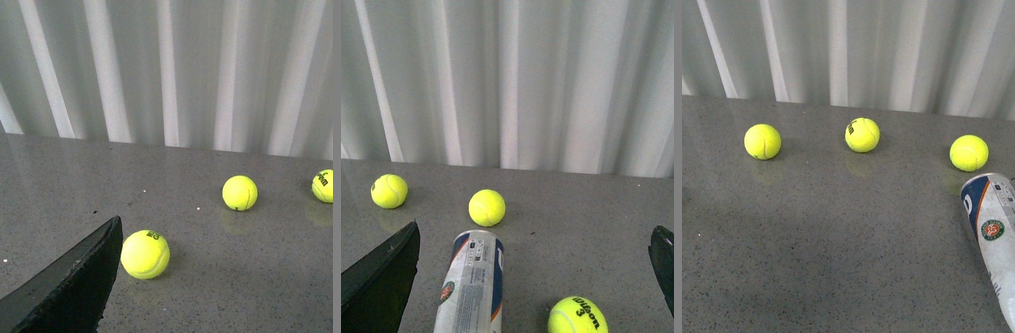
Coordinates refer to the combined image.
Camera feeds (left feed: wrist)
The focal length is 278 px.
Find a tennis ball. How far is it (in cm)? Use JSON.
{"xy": [146, 254], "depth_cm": 36.7}
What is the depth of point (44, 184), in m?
0.570
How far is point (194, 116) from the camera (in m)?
0.720
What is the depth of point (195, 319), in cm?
34.7
